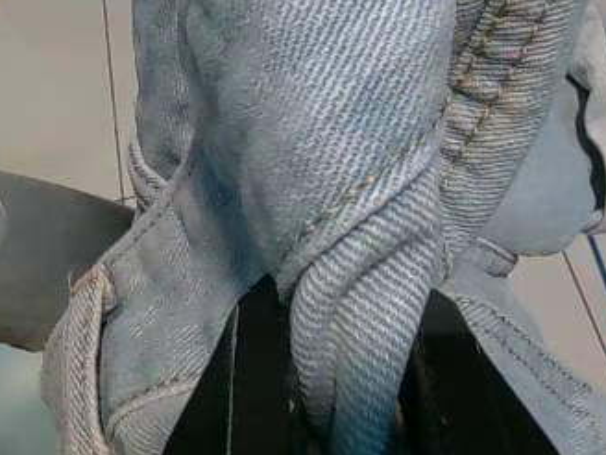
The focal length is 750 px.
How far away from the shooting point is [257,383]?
73 mm

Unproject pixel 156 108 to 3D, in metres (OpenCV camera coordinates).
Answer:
(-0.033, -0.027, 0.166)

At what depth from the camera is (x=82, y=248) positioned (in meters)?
0.383

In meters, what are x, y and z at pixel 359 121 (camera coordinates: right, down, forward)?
(0.006, -0.011, 0.078)

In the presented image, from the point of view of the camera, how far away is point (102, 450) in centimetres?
12.7

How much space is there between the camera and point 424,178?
0.076 meters

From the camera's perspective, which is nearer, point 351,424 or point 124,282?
point 351,424

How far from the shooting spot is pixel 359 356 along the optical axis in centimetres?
7.5

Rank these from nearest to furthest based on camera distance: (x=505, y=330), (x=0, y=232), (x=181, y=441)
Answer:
(x=181, y=441)
(x=505, y=330)
(x=0, y=232)

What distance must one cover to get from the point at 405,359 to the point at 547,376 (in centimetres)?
3.6

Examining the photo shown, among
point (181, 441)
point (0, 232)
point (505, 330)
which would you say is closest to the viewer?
point (181, 441)

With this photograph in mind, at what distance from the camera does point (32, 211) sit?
0.362 meters

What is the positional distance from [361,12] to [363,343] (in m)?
0.035

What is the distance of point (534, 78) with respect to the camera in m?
0.103

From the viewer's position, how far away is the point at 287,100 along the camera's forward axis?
0.085 metres

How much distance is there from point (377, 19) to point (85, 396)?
0.283 feet

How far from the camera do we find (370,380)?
2.96 inches

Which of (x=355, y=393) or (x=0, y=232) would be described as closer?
(x=355, y=393)

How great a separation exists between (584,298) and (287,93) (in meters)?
0.907

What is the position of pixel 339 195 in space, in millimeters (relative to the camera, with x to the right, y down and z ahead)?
(3, -3, 75)

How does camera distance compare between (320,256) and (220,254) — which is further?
(220,254)

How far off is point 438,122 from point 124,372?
0.076 m
